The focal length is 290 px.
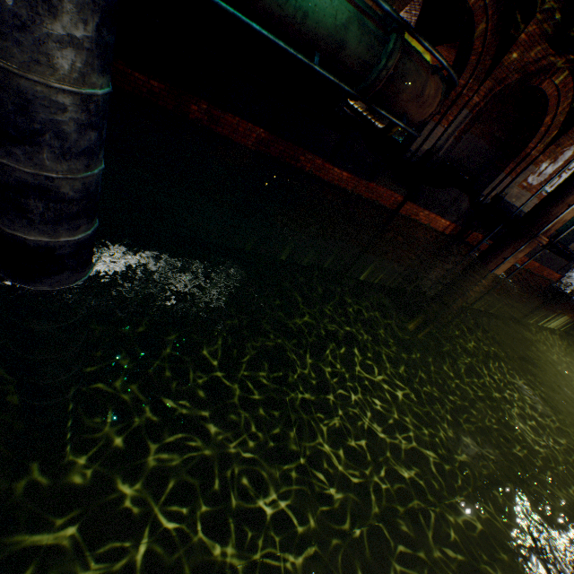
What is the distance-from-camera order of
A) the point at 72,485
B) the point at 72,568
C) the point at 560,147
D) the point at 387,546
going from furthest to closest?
the point at 560,147, the point at 387,546, the point at 72,485, the point at 72,568

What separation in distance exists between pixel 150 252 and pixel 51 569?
20.6 feet

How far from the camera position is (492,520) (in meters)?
7.54

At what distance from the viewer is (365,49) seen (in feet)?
14.9

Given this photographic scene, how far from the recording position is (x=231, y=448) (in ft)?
19.9

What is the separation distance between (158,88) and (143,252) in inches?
153

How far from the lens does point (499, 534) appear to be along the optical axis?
7.27m

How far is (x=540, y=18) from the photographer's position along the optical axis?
7.43 metres

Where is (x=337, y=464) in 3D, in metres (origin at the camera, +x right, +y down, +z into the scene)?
(1.22, 4.27, 6.93)

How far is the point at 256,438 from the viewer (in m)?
6.43

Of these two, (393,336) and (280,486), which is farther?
(393,336)

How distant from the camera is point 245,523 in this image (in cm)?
517

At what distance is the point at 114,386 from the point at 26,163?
540cm

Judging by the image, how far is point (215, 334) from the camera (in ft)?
25.3

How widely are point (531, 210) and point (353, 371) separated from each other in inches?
309

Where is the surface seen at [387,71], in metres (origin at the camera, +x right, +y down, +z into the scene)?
(1.63, -3.53, 4.69)

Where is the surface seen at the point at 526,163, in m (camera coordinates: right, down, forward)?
(10.17, -5.25, 12.21)

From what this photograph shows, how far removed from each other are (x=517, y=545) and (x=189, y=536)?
809 cm

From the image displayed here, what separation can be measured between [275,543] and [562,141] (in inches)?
650

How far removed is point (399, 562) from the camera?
5.74 meters

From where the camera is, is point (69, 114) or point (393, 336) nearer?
point (69, 114)

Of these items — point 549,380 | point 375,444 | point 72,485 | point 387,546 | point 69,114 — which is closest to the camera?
point 69,114
